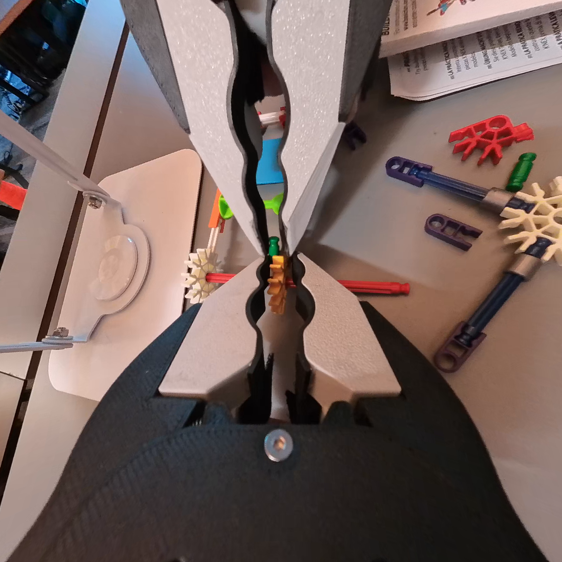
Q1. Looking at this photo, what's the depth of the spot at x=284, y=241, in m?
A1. Around 0.121 m

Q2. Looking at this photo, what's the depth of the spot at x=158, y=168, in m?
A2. Around 0.234 m

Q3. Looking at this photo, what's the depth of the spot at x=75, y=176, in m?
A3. Around 0.204 m

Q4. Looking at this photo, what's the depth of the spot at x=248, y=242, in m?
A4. Around 0.172 m

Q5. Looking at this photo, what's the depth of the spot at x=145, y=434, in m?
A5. Around 0.054 m

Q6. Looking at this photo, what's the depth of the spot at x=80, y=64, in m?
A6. Around 0.393 m

